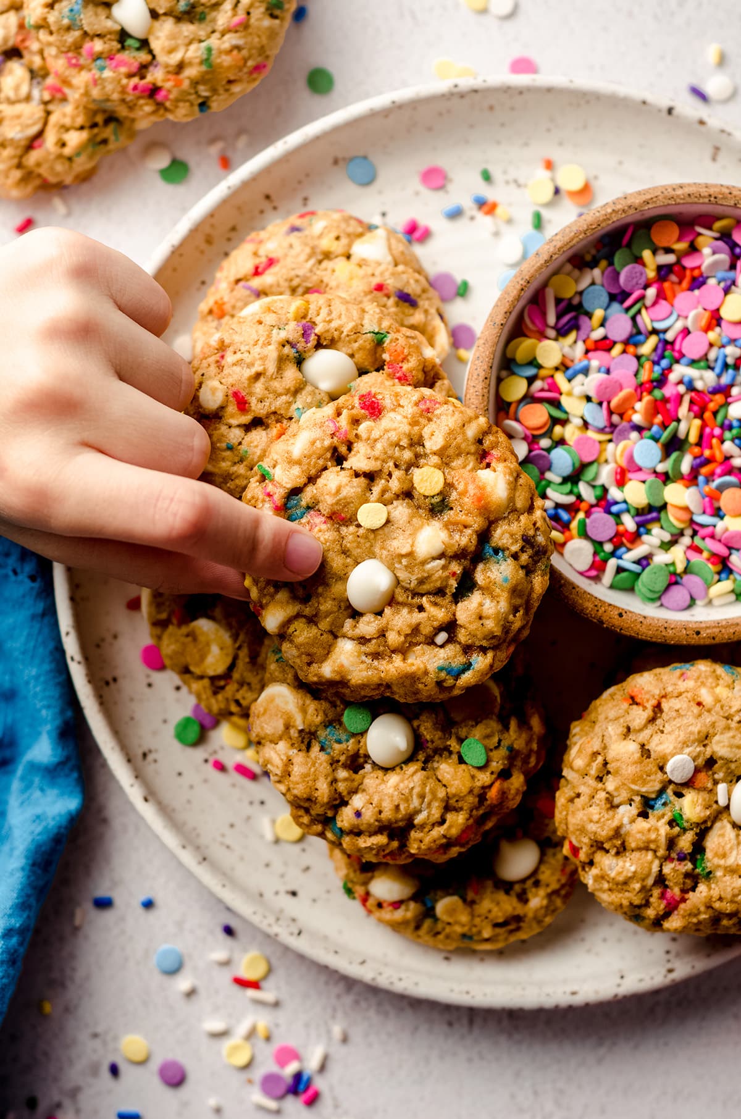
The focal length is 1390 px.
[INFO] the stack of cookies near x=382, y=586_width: 94 mm
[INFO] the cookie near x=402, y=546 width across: 68 mm
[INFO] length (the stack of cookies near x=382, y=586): 175 mm
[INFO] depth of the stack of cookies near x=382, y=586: 306 mm
